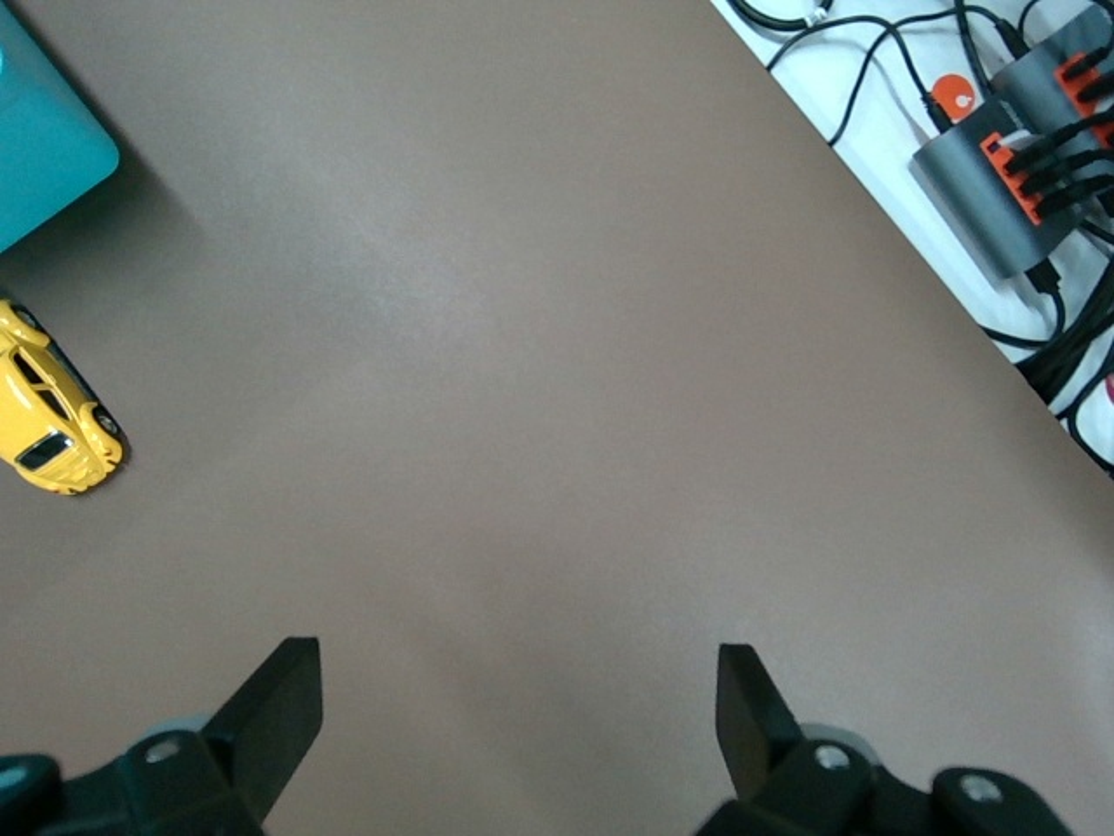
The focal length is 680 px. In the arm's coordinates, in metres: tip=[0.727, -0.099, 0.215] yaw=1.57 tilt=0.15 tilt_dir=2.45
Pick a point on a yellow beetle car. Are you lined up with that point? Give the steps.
Yellow beetle car: at (60, 439)
Spot straight below the gripper: (509, 546)
Error right in the image ≈ -0.226 m
Error up in the image ≈ 0.064 m
Image right, in the arm's axes = (cos(yaw), sin(yaw)) = (cos(1.57), sin(1.57)) = (0.001, 1.000)
Image up, in the arm's axes = (-sin(yaw), cos(yaw)) = (-1.000, 0.001)
Move = error right · image right + error up · image up = -0.226 · (0.001, 1.000) + 0.064 · (-1.000, 0.001) = (-0.064, -0.226) m
New position = tip + move = (0.727, -0.099) + (-0.064, -0.226) = (0.663, -0.325) m
Length of the move = √((-0.064)² + (-0.226)²) = 0.235 m
Lined up (within 0.02 m)? 0.235 ≥ 0.02, so no
